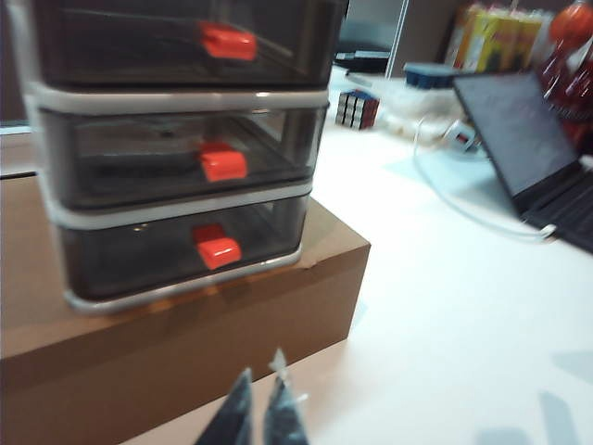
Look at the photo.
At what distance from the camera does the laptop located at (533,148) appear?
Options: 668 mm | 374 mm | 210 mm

668 mm

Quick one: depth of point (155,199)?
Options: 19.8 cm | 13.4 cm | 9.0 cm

19.8 cm

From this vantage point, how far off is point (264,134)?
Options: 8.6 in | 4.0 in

8.6 in

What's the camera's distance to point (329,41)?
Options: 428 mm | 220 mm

220 mm

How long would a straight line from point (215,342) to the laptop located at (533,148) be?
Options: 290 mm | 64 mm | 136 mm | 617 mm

617 mm

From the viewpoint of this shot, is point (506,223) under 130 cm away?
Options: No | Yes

Yes

